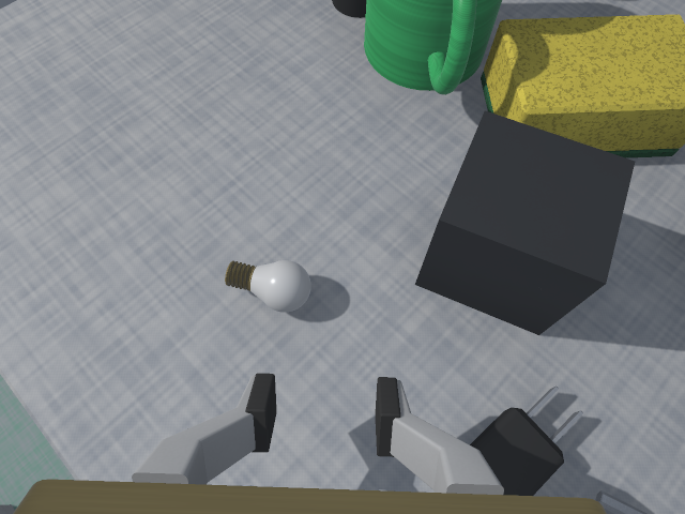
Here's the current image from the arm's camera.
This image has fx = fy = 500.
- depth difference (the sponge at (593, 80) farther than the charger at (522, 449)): 47 millimeters.
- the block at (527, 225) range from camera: 178 millimeters.
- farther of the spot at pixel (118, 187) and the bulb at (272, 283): The spot at pixel (118, 187).
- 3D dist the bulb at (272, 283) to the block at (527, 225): 104 millimeters.
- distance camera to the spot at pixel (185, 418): 208 millimeters.
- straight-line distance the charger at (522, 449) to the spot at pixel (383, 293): 87 millimeters.
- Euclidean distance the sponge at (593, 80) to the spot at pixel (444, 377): 158 millimeters.
